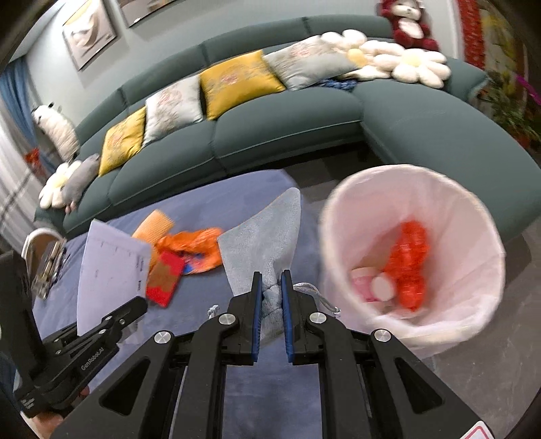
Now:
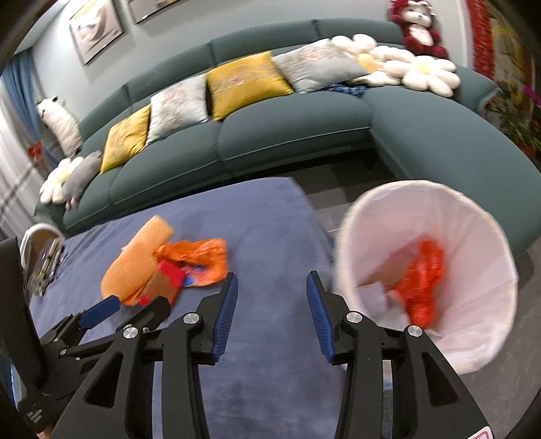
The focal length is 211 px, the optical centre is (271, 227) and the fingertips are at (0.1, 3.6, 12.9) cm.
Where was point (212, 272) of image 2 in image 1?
[210, 259]
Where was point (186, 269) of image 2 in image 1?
[186, 258]
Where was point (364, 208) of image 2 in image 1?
[347, 191]
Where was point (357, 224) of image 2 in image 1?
[341, 206]
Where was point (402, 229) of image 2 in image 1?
[387, 212]
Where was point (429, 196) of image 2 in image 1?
[412, 179]
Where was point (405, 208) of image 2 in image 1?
[390, 191]
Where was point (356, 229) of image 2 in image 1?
[341, 212]
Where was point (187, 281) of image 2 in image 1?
[187, 269]
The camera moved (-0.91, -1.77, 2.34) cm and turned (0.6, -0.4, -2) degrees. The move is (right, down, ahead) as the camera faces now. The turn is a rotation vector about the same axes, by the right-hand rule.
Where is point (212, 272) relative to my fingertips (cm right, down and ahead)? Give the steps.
In image 1: (210, 259)
Lens distortion: too large to triangulate
Depth by eye ≈ 31.6 cm
Right of the camera ≈ -9.4 cm
Down from the camera ≈ 7.1 cm
Offset = (right, down, depth) - fingertips = (-9.4, 7.1, 31.6) - (0.1, 3.6, 12.9) = (-9.5, 3.5, 18.7) cm
Between the fingers? no
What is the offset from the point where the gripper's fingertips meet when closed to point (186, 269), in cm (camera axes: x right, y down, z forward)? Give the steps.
In image 1: (186, 258)
Lens distortion: too large to triangulate
Depth by eye ≈ 33.4 cm
Right of the camera ≈ -14.6 cm
Down from the camera ≈ 7.3 cm
Offset = (right, down, depth) - fingertips = (-14.6, 7.3, 33.4) - (0.1, 3.6, 12.9) = (-14.7, 3.7, 20.5) cm
Between the fingers? no
